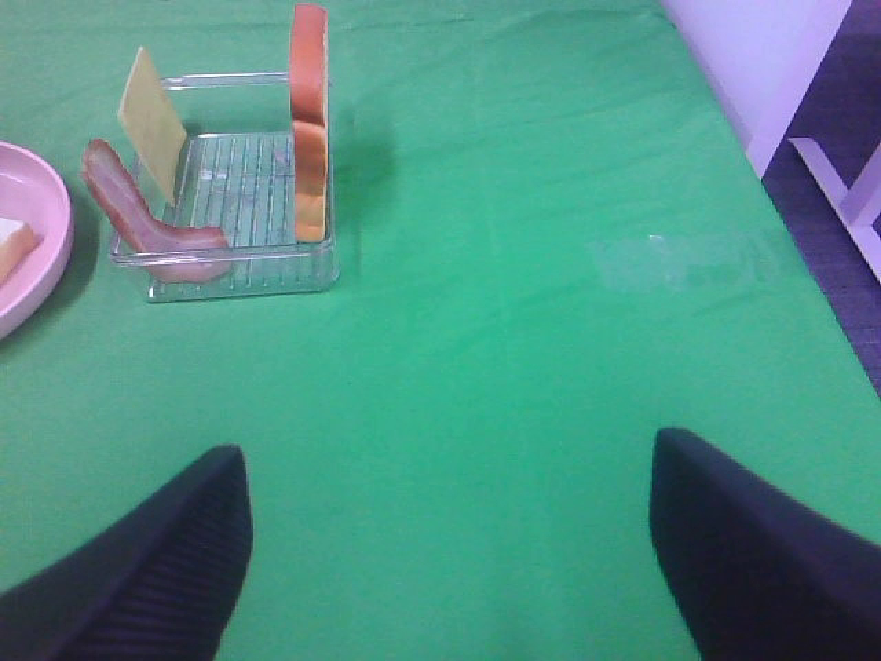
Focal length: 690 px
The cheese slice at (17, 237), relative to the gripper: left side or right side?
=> Left, no doubt.
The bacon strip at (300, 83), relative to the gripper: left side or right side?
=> Left, no doubt.
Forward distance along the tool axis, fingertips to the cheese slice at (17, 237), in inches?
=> Close to 13.5 in.
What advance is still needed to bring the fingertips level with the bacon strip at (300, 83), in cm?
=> Something like 31.3 cm.
